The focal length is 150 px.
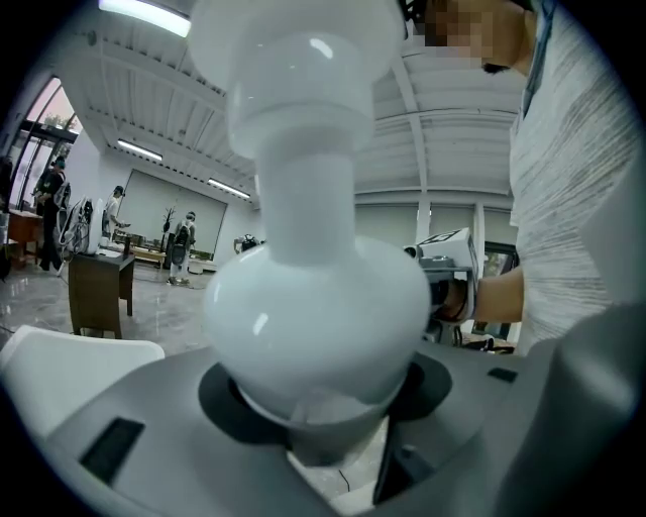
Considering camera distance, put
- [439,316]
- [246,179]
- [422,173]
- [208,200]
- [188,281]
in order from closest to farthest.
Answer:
[439,316] < [422,173] < [188,281] < [246,179] < [208,200]

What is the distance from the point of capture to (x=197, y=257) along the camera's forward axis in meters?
4.32

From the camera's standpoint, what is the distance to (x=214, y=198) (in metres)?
4.39

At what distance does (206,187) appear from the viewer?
13.411 feet

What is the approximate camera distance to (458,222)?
2113 mm

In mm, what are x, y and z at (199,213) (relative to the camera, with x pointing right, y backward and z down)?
(-4128, -4137, -1468)

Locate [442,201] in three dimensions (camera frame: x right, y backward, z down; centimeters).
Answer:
(210.1, -219.7, -99.4)

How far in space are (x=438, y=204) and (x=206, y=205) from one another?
641.9 centimetres

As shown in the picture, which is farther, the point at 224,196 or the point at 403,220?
the point at 224,196

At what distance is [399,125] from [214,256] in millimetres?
6018

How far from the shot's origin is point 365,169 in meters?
2.47

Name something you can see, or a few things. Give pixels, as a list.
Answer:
- bottle [322,303]
- dark table [99,293]

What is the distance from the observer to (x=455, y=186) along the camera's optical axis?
189.3cm

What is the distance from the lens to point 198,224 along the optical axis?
419.3 centimetres

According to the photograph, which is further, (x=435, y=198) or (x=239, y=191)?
(x=239, y=191)

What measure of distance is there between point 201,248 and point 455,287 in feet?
20.27

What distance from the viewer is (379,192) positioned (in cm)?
293.6

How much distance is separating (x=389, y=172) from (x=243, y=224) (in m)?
5.04
